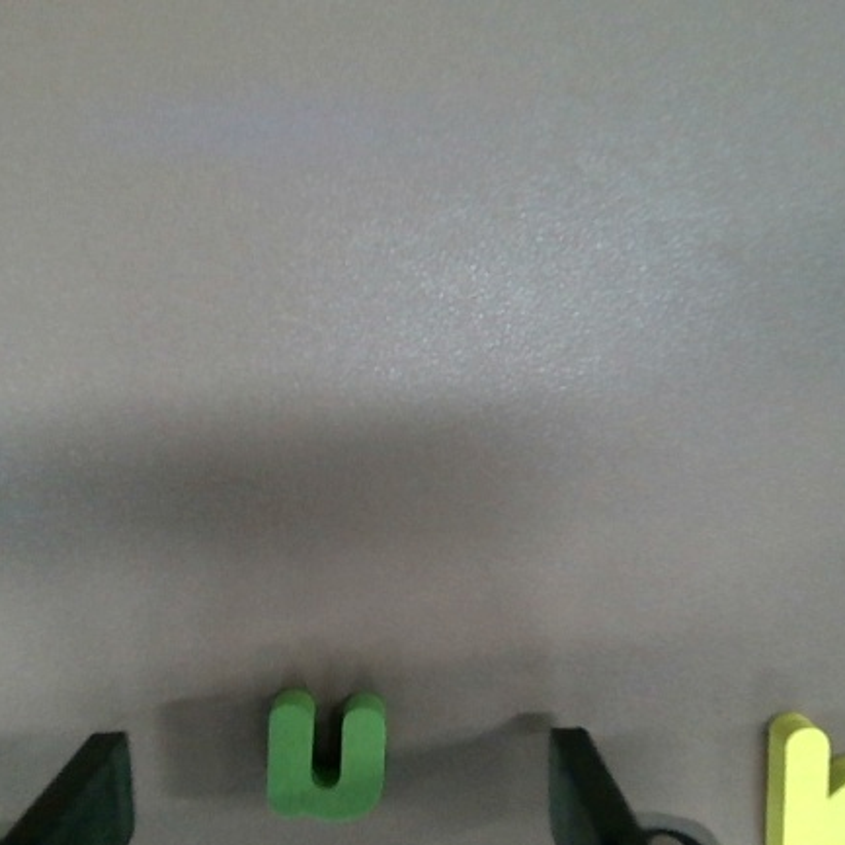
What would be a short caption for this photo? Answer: Gripper above colourful letters
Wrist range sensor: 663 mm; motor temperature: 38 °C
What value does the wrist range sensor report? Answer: 663 mm
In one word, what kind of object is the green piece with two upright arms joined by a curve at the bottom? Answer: Letter
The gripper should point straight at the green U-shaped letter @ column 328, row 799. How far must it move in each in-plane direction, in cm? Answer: 0.2 cm left / 0.3 cm down.
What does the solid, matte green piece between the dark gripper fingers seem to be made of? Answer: Foam or painted wood
